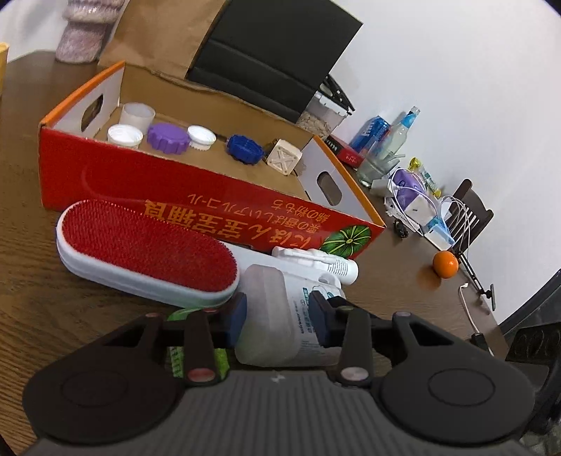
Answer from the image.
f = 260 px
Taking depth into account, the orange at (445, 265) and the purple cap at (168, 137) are 56 cm apart.
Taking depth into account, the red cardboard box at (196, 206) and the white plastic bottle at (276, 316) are 10 cm apart.
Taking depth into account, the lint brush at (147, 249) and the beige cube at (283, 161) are 28 cm apart.
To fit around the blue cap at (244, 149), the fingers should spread 6 cm.
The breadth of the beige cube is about 4 cm.
